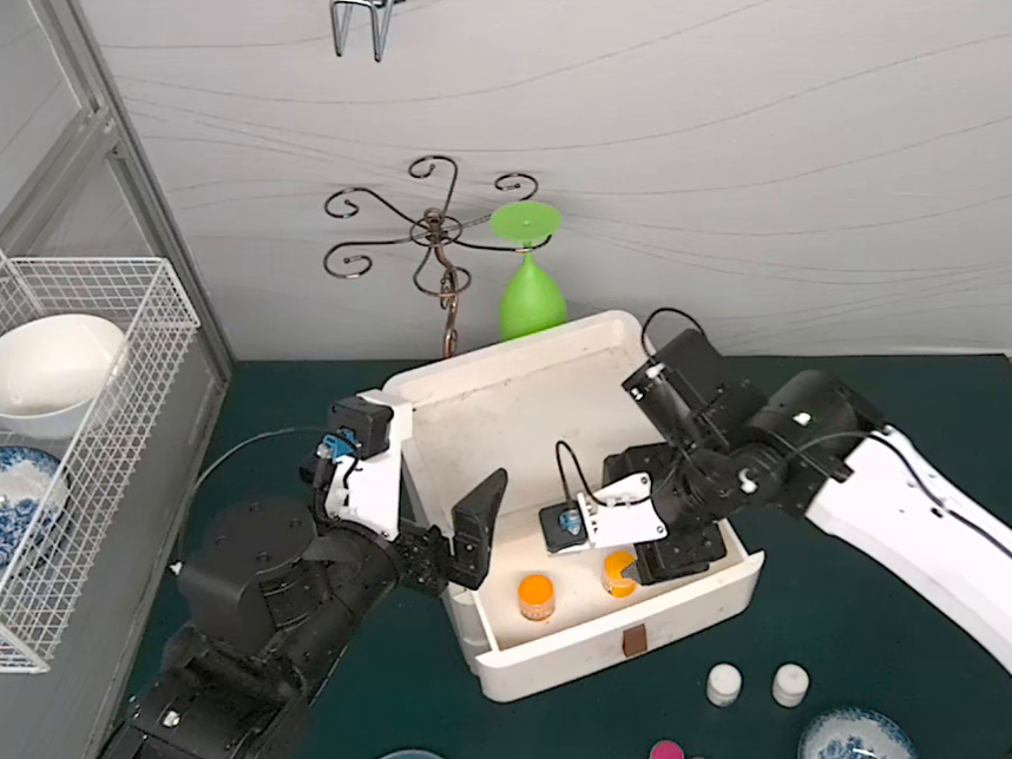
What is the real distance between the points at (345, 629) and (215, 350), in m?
0.810
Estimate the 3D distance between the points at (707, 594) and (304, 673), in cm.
36.4
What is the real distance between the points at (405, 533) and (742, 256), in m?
0.751
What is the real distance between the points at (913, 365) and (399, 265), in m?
0.754
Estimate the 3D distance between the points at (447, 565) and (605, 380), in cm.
35.4
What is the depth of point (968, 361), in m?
1.235
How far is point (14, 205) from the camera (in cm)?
82.0
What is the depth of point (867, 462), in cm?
51.4
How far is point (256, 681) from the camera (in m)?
0.489
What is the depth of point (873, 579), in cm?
52.8
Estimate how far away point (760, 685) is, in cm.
91.2
